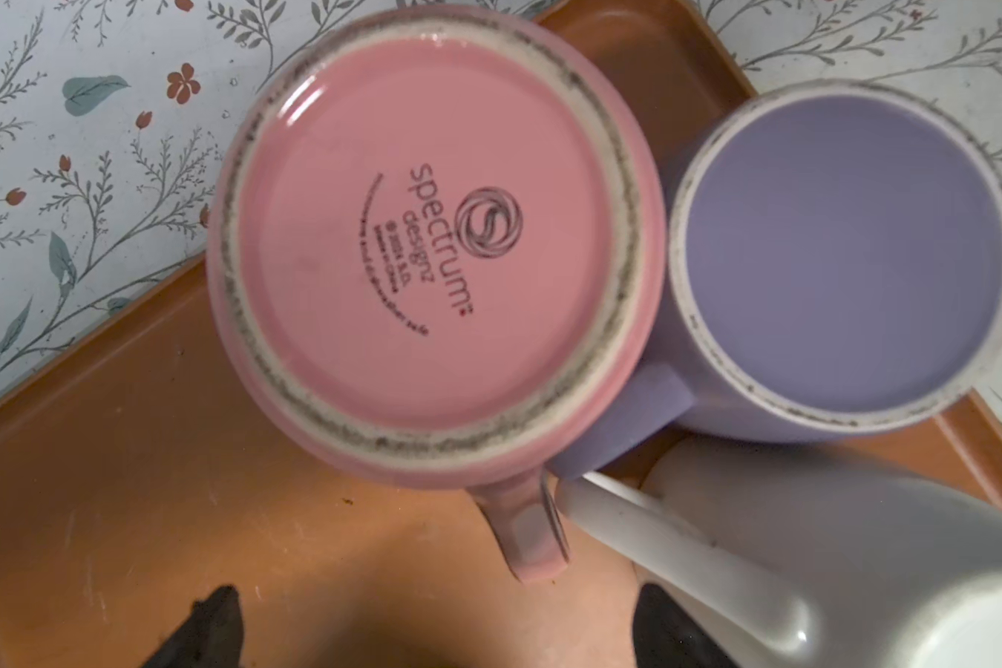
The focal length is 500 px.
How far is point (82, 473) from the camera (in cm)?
21.4
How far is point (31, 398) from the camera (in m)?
0.215
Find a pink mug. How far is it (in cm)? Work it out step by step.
Position in the image: (436, 246)
Edge pixels: (353, 472), (521, 20)
Apparent span = √((521 - 353)² + (472 - 20)²) = 482 px
Actual span ≈ 8.1 cm
Distance = focal length × actual span / apparent span = 500 × 8.1 / 482 = 8.4 cm
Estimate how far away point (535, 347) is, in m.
0.087
